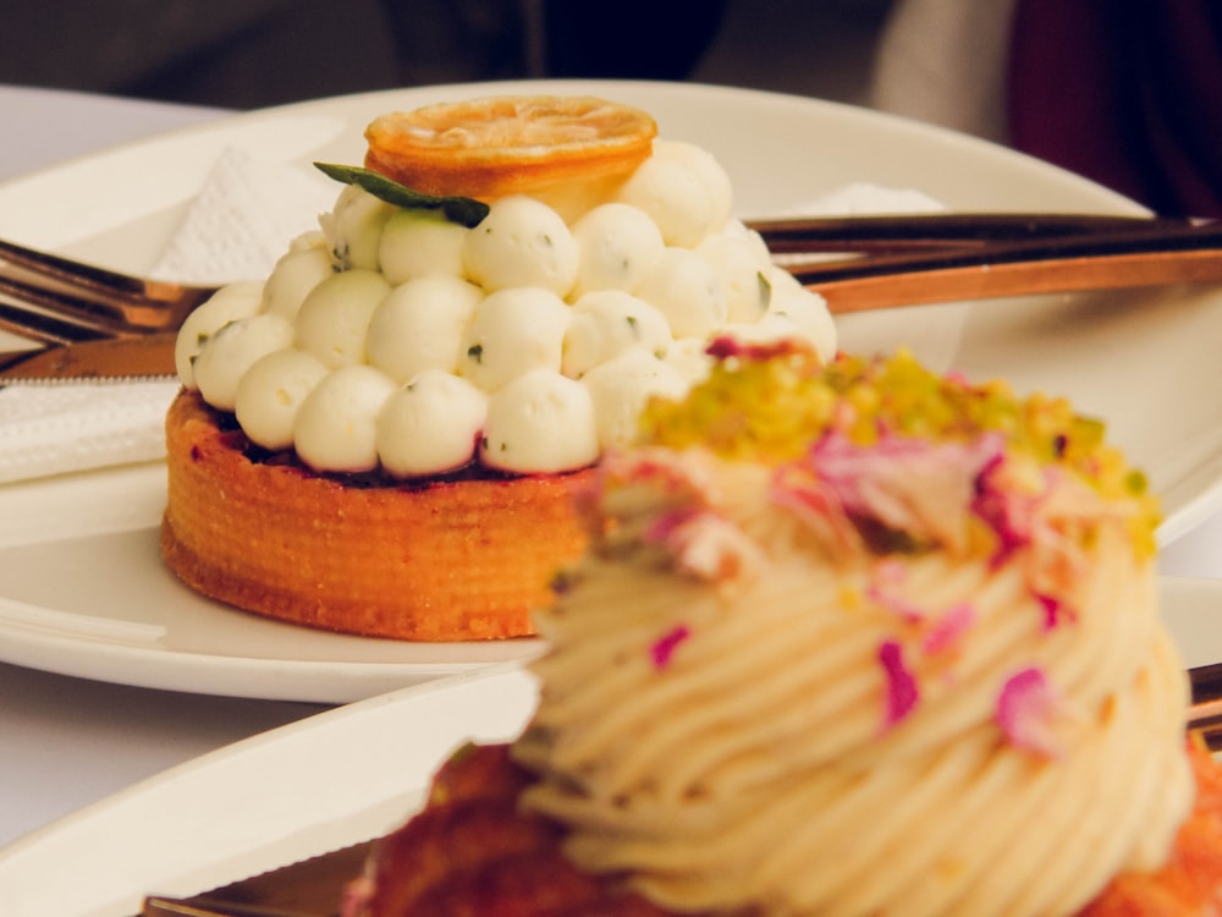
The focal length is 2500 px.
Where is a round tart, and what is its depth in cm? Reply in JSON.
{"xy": [359, 538], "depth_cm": 30.4}
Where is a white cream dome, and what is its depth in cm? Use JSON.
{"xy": [493, 322], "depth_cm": 30.2}
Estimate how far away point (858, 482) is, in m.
0.203
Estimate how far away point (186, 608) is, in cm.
31.4
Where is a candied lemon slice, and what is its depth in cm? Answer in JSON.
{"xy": [507, 144], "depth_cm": 31.5}
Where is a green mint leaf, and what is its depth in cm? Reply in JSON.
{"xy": [406, 195], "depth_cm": 30.8}
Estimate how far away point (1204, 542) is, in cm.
32.7
